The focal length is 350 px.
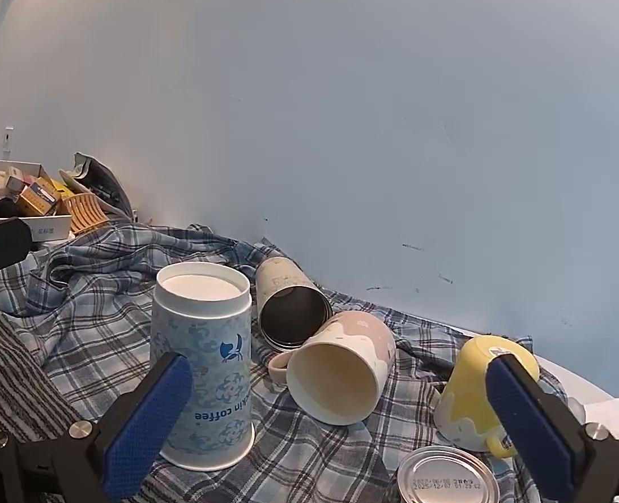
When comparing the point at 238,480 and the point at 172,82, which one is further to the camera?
the point at 172,82

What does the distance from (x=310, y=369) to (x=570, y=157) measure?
520 millimetres

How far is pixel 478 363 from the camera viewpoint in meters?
0.269

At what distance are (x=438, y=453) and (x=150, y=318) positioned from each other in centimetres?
34.8

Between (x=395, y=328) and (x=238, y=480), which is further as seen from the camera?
(x=395, y=328)

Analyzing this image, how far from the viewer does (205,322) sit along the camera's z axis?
0.612 ft

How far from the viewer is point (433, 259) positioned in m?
0.546

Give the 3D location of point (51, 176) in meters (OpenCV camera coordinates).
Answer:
(-0.781, -0.225, 0.820)

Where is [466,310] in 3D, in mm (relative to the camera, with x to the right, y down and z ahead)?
(266, 101, 542)

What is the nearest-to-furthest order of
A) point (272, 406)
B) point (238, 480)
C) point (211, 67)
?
point (238, 480)
point (272, 406)
point (211, 67)

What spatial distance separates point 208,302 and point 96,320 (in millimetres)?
262

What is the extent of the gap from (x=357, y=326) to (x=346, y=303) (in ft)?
0.864

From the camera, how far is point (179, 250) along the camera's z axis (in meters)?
0.546

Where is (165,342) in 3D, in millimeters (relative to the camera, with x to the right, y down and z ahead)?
(-86, 53, 189)

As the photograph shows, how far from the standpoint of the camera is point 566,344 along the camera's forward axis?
0.491m

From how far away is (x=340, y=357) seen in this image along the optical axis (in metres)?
0.271

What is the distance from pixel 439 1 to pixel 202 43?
0.462 m

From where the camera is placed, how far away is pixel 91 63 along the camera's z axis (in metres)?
0.706

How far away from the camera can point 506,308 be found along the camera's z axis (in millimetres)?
519

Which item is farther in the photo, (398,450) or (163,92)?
(163,92)

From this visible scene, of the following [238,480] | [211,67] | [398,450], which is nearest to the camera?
[238,480]

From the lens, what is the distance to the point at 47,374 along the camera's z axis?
24.4 cm

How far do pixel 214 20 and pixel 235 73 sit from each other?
0.488 feet
